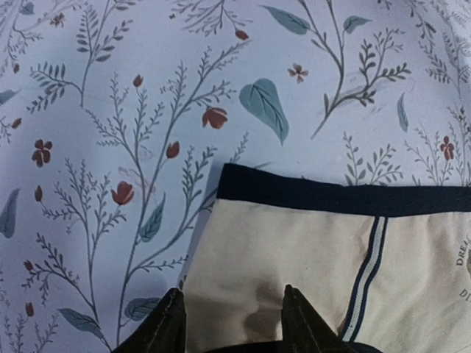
Q: how should the end effector move to reach the underwear located at (377,255), relative to itself
Don't use digits.
A: Seven centimetres to the right; one centimetre up; one centimetre forward
Q: Is the waistband located at (243,183) less than 2 centimetres from the gripper's fingertips? True or false?
A: False
